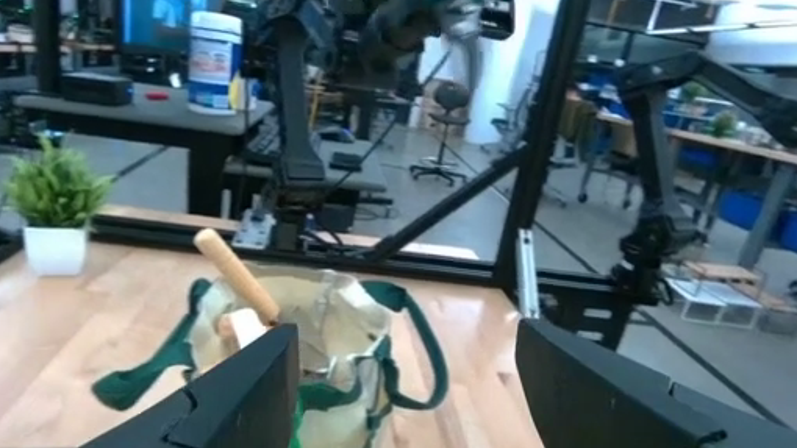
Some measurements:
[request] Please estimate the fingertips' distance from the bag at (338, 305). Give it in m. Digits only.
[reply] 0.301
